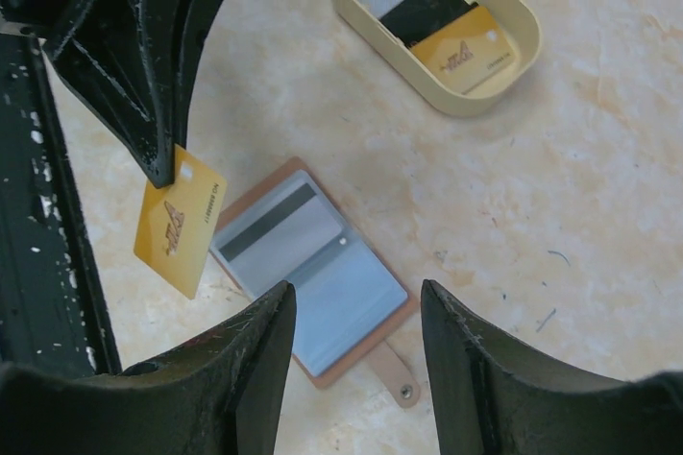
Prompt: Using a heat-style depth colormap where near is light and far is dark, would the yellow card at 181,205 or the yellow-orange VIP card at 466,52 be the darker patch? Answer the yellow card at 181,205 or the yellow-orange VIP card at 466,52.
Response: The yellow-orange VIP card.

Prompt: If you're looking at the yellow-orange VIP card at 466,52 in the image and want to look at the yellow card at 181,205 next, which way do you shift your gaze, right or left?
Response: Left.

Prompt: Would the lens need a longer focus distance for the yellow-orange VIP card at 466,52 than for the yellow card at 181,205?
Response: Yes.

Prompt: Poking the yellow-orange VIP card at 466,52 so it moves toward the image's vertical centre line: right or left side?
Response: Right.

Prompt: Zoomed in at the top of this image and scrolling down, which of the yellow-orange VIP card at 466,52 or the yellow card at 181,205 comes into view first?
Response: The yellow-orange VIP card.

